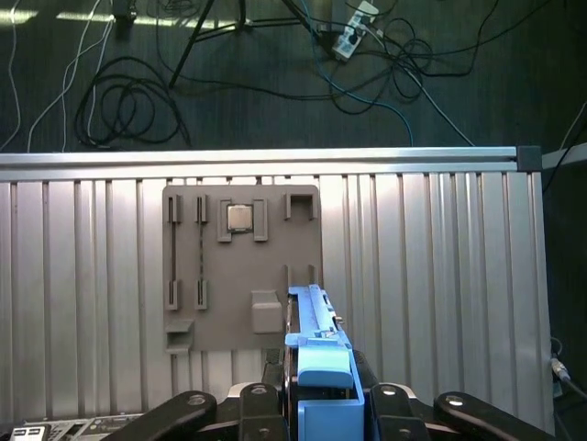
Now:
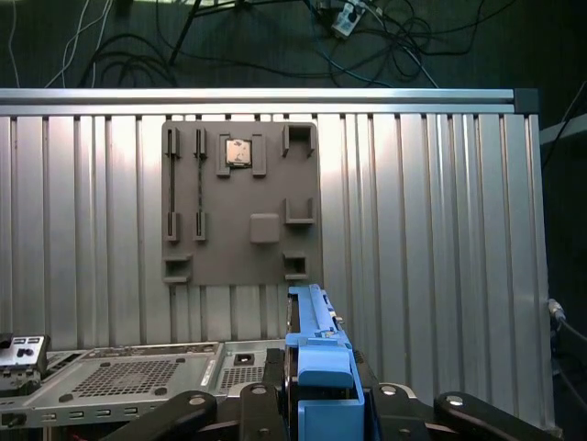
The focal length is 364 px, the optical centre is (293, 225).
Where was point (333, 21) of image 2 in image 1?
[333, 43]
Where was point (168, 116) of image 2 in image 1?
[168, 179]
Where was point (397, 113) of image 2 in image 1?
[399, 173]
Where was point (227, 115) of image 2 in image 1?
[229, 177]
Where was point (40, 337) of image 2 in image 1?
[41, 427]
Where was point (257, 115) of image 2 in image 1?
[258, 177]
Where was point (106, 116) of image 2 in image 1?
[107, 180]
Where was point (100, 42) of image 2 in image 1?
[100, 65]
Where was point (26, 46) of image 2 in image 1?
[26, 70]
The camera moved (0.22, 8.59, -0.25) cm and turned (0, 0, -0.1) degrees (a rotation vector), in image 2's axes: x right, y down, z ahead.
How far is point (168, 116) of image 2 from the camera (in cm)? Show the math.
Match in image 1: (168, 179)
Lens distortion: small
Corrected for the turn = (168, 179) rotated by (0, 0, 0.1) degrees = (168, 179)
Parallax in y = 179 - 116 = 63 px
Pixels from centre = 179 - 225 = -46 px
Depth = (focal length * move down - pixels from centre * move ahead) / parallax = (364 * 8.59 - (-46) * (-0.25)) / 63 = (3126.76 - 11.5) / 63 = 3115.26 / 63 = 49.4 cm
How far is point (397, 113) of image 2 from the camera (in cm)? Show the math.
Match in image 1: (399, 173)
Lens distortion: small
Corrected for the turn = (399, 173) rotated by (0, 0, 0.1) degrees = (399, 173)
Parallax in y = 173 - 113 = 60 px
Pixels from centre = 173 - 225 = -52 px
Depth = (focal length * move down - pixels from centre * move ahead) / parallax = (364 * 8.59 - (-52) * (-0.25)) / 60 = (3126.76 - 13) / 60 = 3113.76 / 60 = 51.9 cm
